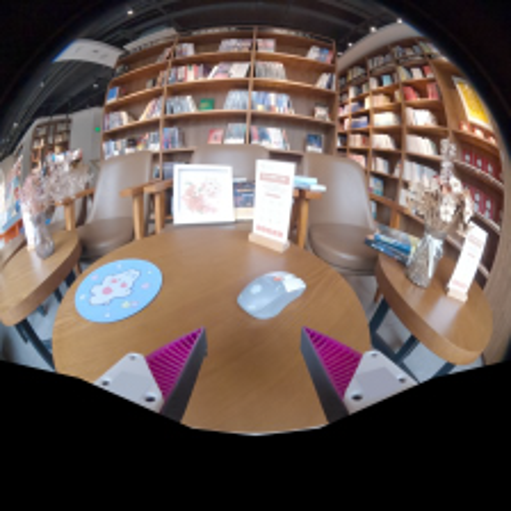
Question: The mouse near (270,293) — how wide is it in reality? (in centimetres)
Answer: around 5.8 cm

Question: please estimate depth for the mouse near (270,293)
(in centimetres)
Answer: around 30.3 cm

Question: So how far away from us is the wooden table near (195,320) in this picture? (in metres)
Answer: around 0.278 m

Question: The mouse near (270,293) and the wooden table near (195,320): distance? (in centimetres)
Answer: around 12.2 cm

